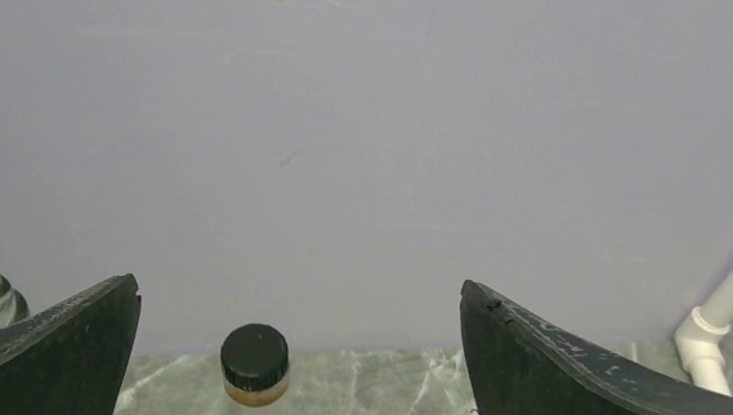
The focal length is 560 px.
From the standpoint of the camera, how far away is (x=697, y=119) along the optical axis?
421 millimetres

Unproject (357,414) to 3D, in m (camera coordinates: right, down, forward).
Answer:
(-0.008, 0.182, 0.484)

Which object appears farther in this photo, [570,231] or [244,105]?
[570,231]

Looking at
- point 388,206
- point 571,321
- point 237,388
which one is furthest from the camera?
point 571,321

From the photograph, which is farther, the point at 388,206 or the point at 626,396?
the point at 388,206

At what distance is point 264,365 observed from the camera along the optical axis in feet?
0.732

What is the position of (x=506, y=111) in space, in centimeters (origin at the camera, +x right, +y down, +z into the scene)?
(9.6, -6.6, 39.7)

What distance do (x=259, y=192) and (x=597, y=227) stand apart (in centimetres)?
28.1

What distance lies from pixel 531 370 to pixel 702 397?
2.7 centimetres

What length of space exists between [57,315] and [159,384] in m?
0.424

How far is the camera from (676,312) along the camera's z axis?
1.843 ft

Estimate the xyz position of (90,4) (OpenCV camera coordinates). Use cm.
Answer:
(-16.1, -11.9, 31.5)

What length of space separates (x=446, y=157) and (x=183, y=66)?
195 millimetres

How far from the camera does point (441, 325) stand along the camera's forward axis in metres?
0.534

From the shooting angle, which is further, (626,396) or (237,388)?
(237,388)

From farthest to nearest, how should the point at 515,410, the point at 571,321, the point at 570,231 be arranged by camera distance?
the point at 571,321, the point at 570,231, the point at 515,410

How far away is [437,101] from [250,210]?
0.162 meters

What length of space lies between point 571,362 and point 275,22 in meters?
0.294

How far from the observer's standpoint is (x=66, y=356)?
10.2 cm

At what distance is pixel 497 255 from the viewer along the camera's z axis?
1.597ft

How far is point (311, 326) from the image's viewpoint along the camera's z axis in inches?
20.25

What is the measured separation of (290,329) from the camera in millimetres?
513

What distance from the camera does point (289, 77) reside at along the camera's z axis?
0.361 m
